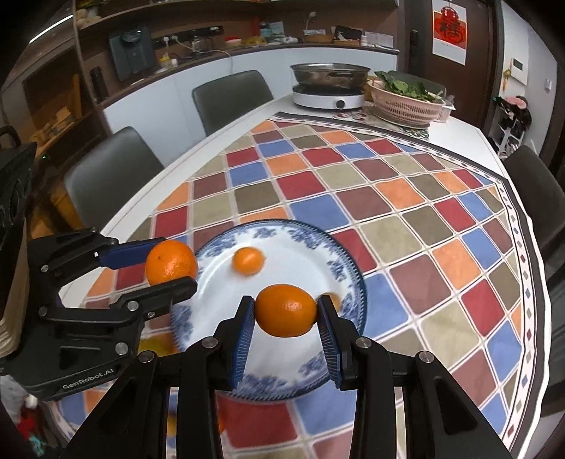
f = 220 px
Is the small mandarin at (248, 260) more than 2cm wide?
Yes

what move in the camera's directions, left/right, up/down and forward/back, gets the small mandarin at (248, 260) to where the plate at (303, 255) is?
6.2cm to the right, 0.4cm up, 2.1cm forward

